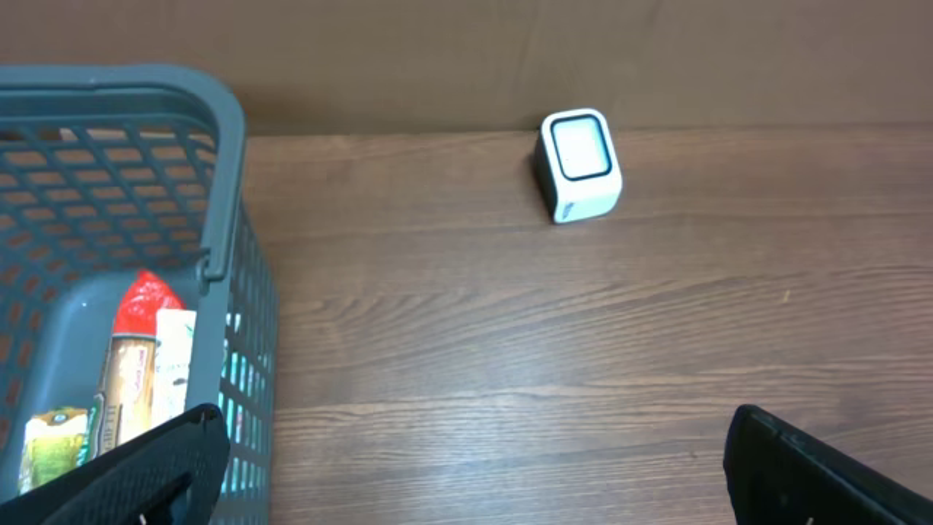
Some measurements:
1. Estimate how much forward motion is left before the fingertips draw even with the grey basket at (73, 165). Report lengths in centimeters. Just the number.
30
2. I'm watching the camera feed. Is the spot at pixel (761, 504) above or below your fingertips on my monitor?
below
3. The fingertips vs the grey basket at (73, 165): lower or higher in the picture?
lower
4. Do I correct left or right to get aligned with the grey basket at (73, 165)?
left
